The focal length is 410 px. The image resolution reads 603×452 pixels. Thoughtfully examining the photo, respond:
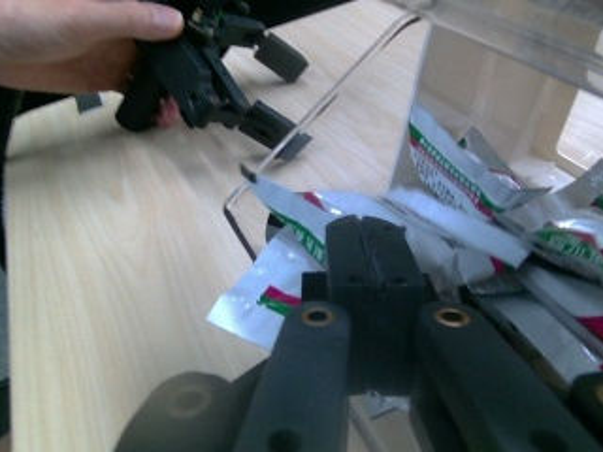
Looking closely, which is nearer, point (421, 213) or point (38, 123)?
point (421, 213)

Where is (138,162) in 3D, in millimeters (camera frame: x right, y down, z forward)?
(-118, -46, 304)

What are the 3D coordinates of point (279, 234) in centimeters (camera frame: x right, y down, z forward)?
(-0.6, 0.2, 11.9)

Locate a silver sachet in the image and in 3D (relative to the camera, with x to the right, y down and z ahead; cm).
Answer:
(257, 300), at (-1.1, 1.8, 10.2)

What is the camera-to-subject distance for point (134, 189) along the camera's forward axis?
284 mm

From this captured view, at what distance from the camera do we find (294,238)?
11.9cm

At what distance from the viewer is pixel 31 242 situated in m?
0.262

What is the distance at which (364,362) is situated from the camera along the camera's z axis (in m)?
0.082

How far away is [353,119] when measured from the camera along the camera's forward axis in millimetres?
320

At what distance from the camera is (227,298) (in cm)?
11.5

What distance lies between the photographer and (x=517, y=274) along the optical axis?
0.125 m

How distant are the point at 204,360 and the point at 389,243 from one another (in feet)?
0.423

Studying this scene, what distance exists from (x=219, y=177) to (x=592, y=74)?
23.2cm

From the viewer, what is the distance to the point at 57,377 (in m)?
0.196

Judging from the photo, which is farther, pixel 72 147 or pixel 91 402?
pixel 72 147

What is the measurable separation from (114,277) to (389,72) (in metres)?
0.275

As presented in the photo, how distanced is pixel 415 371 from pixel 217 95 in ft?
0.718

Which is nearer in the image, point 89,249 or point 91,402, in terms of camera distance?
point 91,402
